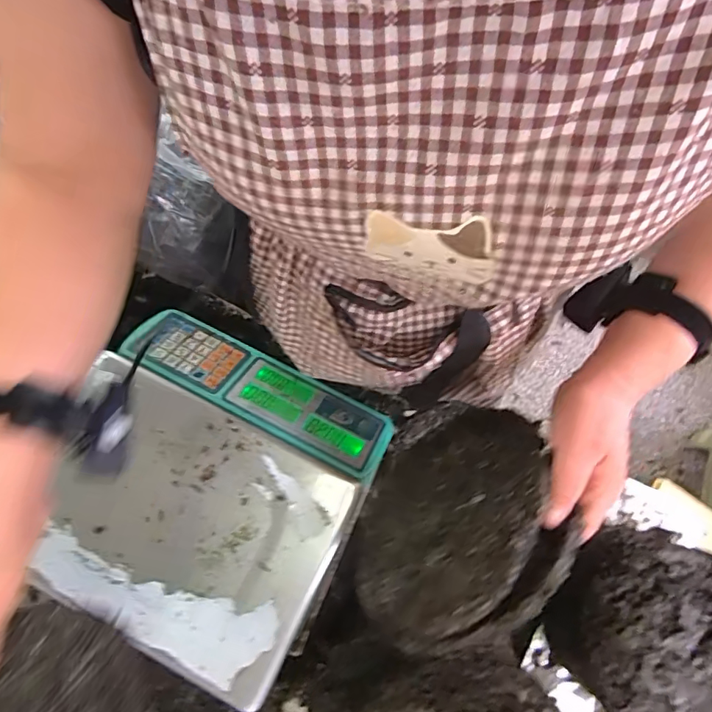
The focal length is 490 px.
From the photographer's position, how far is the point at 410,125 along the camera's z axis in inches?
7.66

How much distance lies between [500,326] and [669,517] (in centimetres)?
46.9

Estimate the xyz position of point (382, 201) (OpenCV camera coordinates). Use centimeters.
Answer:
(1.2, -7.0, 21.7)

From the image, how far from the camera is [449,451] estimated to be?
0.459 meters

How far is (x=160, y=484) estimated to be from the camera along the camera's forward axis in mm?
506

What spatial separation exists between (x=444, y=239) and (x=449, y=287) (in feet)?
0.178

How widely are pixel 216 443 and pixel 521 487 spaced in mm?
312

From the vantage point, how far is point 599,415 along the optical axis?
356mm

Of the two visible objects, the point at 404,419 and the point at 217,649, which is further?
the point at 404,419

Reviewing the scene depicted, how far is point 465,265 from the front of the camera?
244 mm

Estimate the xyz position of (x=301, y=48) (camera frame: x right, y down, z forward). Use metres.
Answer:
(-0.019, -0.111, 0.173)

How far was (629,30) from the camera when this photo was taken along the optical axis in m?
0.153

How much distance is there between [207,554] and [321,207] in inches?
15.79

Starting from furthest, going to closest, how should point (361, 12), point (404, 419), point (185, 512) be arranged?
point (404, 419)
point (185, 512)
point (361, 12)

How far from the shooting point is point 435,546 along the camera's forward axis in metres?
0.390

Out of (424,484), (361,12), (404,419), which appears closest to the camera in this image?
(361,12)

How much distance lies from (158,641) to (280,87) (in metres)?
0.501

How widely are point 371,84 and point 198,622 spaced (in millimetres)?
492

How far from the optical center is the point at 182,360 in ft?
1.882

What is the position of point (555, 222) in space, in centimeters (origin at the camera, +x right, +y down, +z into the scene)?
(8.7, -5.8, 20.7)

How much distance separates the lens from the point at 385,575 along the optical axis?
0.406 metres

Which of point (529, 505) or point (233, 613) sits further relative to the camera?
point (233, 613)

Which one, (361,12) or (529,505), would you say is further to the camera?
(529,505)
